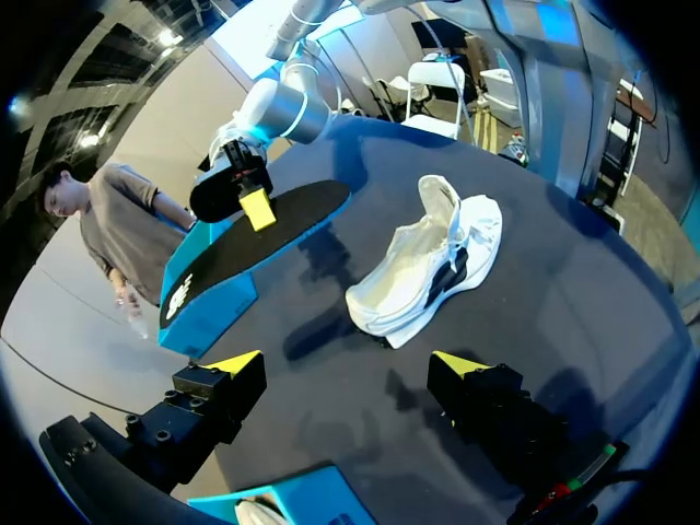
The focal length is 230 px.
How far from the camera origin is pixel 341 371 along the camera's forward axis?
0.352 meters

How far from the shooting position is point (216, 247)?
20.5 cm

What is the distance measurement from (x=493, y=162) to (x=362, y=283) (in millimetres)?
412

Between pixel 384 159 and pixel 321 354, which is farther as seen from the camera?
pixel 384 159

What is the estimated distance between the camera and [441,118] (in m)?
1.823

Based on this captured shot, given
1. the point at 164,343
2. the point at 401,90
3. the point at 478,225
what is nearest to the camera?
the point at 478,225

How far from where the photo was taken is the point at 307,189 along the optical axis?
0.224m

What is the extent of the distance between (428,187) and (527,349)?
0.258 m

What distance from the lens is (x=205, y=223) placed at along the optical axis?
684 millimetres

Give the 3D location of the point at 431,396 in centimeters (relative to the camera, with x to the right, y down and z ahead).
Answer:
(11.6, 17.9, 27.1)

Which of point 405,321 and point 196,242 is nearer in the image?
point 405,321

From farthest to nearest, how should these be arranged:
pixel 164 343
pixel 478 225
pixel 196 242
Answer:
1. pixel 196 242
2. pixel 164 343
3. pixel 478 225

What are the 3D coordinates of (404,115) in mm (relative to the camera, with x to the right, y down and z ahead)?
(522, -1422, 1772)

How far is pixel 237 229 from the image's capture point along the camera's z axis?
21.1 centimetres

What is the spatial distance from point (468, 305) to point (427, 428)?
18.9cm

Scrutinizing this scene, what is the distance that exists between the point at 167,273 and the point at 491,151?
210.2 centimetres

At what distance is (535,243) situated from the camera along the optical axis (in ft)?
0.953

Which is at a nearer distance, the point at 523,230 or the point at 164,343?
the point at 523,230

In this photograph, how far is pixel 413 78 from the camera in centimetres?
101.5

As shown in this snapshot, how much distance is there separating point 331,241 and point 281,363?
280 mm

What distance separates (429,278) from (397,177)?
341 millimetres

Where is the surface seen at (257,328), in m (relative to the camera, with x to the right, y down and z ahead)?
(-0.206, 0.138, 0.487)

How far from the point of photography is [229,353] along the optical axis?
49.4 centimetres
